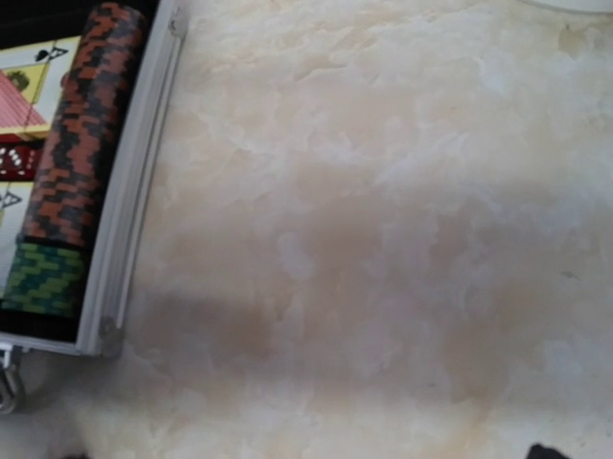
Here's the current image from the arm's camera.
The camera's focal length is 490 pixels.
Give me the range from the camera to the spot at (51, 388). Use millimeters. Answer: 233 millimeters
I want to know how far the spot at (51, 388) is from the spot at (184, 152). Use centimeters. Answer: 14.5 centimeters
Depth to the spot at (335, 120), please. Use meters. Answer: 0.247 meters
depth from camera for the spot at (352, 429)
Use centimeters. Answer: 20.0 centimeters
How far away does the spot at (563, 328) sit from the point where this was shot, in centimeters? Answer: 19.4 centimeters
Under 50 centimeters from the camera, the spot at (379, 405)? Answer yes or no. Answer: Yes
